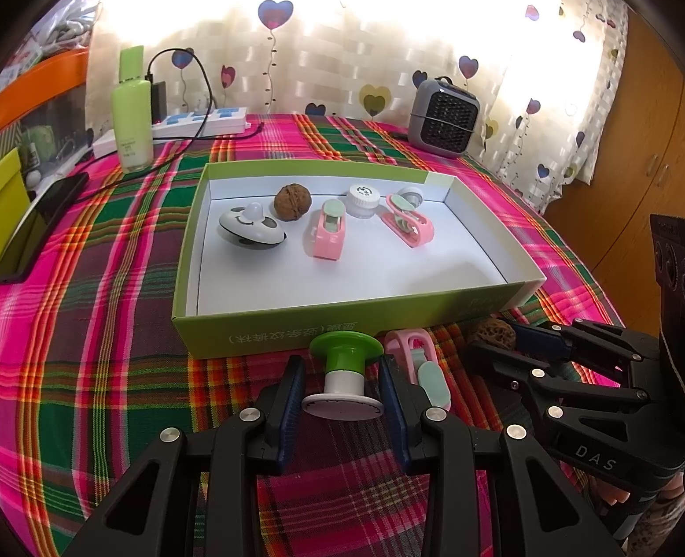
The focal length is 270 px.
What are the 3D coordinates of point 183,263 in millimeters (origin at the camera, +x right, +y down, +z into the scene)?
(-75, -8, 113)

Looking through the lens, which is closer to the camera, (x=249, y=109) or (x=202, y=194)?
(x=202, y=194)

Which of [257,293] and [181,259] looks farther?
[257,293]

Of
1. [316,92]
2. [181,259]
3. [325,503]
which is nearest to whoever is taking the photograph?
[325,503]

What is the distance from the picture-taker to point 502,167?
28.75 inches

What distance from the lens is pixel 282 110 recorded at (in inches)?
17.48

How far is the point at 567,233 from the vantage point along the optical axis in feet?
2.516

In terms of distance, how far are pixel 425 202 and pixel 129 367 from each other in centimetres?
28.4

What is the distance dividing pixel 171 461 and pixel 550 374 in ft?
0.505

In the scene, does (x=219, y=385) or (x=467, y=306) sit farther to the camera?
(x=467, y=306)

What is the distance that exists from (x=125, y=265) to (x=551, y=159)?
1.059 meters

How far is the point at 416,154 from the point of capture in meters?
0.385

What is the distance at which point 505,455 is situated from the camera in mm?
54

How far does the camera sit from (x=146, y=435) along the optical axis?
84 mm

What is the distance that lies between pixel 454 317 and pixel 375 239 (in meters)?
0.085

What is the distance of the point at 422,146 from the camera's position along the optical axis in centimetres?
40.6

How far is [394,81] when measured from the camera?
1.508ft

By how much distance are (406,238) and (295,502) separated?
18.9cm

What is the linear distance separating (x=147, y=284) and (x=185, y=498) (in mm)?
134

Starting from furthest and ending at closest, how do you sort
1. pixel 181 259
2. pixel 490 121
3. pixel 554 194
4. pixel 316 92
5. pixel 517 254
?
pixel 554 194
pixel 490 121
pixel 316 92
pixel 517 254
pixel 181 259

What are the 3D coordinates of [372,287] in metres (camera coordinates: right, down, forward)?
(0.019, 0.006, 0.171)

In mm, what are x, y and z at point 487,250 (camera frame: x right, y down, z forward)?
(135, -27, 225)

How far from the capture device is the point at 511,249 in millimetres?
198
